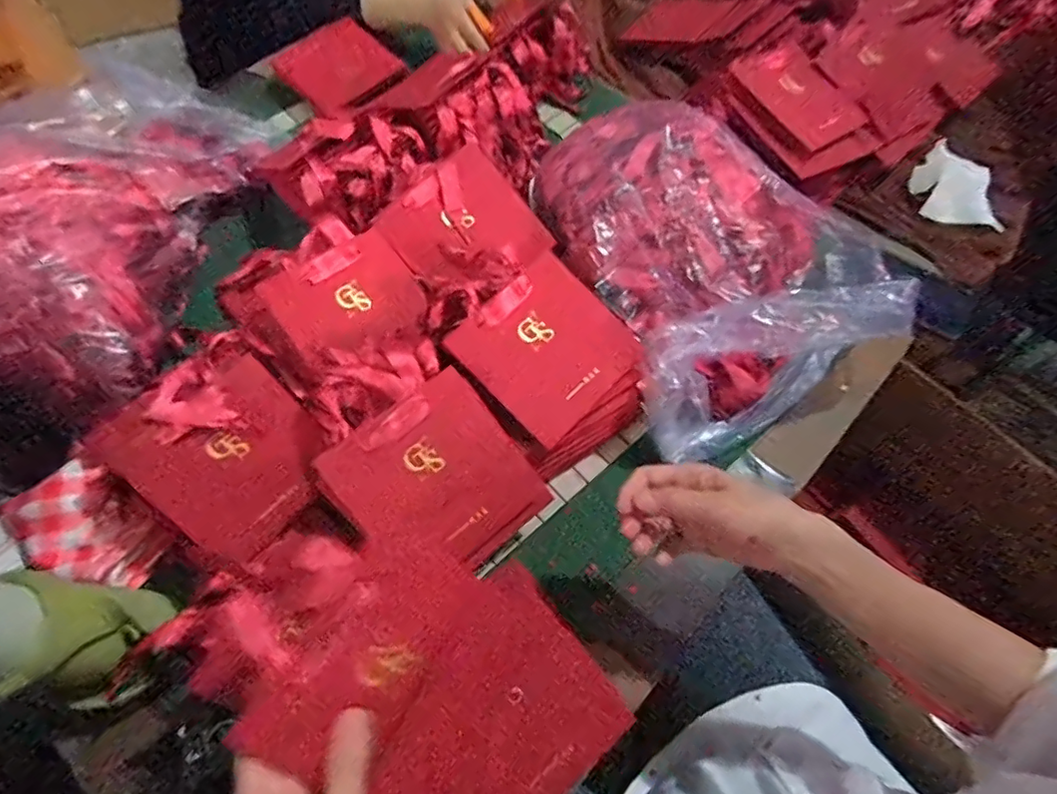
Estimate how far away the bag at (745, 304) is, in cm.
61.3
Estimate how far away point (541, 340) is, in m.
0.536
